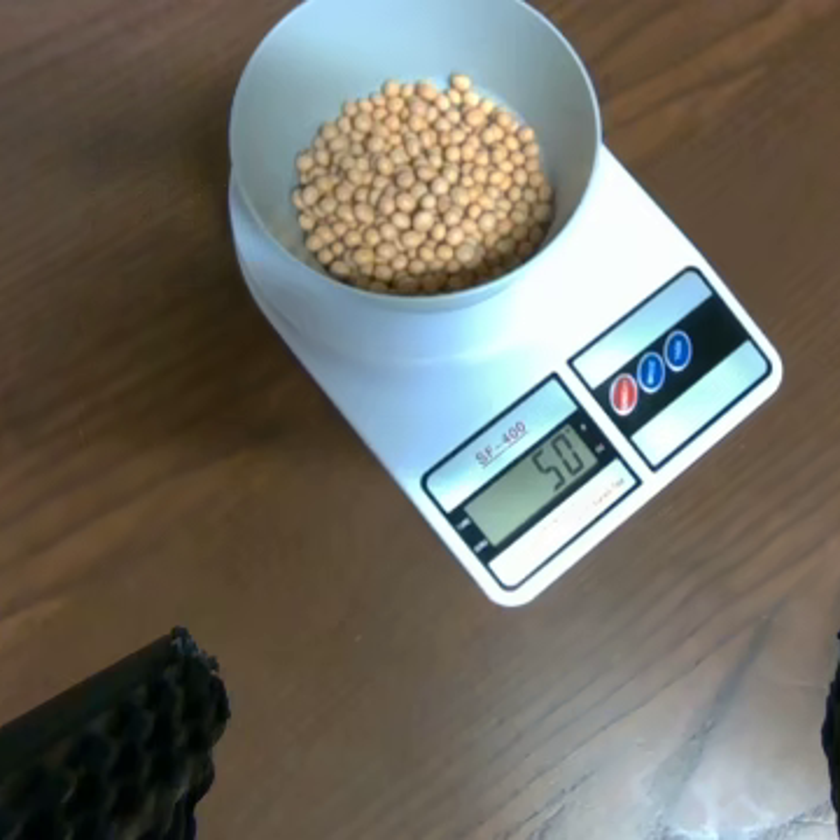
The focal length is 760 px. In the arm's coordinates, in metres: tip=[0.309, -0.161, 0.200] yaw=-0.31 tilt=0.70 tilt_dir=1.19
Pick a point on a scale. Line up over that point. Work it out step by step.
Scale: pixel (677, 246)
Going straight down, the gripper lands at: (494, 632)
Error right in the image ≈ 0.070 m
Error up in the image ≈ 0.154 m
Image right, in the arm's axes = (cos(yaw), sin(yaw)) = (cos(-0.31), sin(-0.31)) = (0.952, -0.305)
Image up, in the arm's axes = (-sin(yaw), cos(yaw)) = (0.305, 0.952)
Move = error right × image right + error up × image up = 0.070 × (0.952, -0.305) + 0.154 × (0.305, 0.952) = (0.114, 0.125) m
New position = tip + move = (0.309, -0.161) + (0.114, 0.125) = (0.423, -0.036) m
Distance to move = √(0.114² + 0.125²) = 0.169 m
Lined up already (within 0.02 m)? 0.169 ≥ 0.02, so no
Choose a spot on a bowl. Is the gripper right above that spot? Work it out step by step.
Bowl: pixel (276, 106)
Going straight down, the gripper lands at: (494, 632)
Error right in the image ≈ -0.080 m
Error up in the image ≈ 0.174 m
Image right, in the arm's axes = (cos(yaw), sin(yaw)) = (cos(-0.31), sin(-0.31)) = (0.952, -0.305)
Image up, in the arm's axes = (-sin(yaw), cos(yaw)) = (0.305, 0.952)
Move = error right × image right + error up × image up = -0.080 × (0.952, -0.305) + 0.174 × (0.305, 0.952) = (-0.023, 0.190) m
New position = tip + move = (0.309, -0.161) + (-0.023, 0.190) = (0.286, 0.029) m
Distance to move = √((-0.023)² + 0.190²) = 0.191 m
Lined up (within 0.02 m)? 0.191 ≥ 0.02, so no
